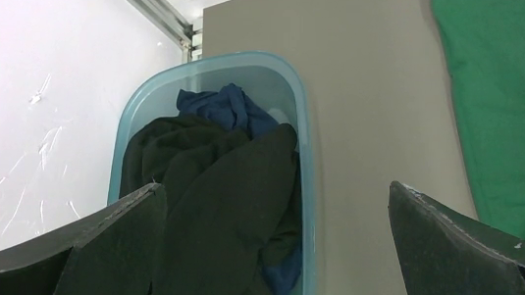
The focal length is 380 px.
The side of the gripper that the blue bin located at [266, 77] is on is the left.
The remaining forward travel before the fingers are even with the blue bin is 0.27m.
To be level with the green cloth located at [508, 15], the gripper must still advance 0.29m.
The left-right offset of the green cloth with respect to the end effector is 0.25m right.
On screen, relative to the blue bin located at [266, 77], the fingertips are lower.
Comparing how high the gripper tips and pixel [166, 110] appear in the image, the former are lower.
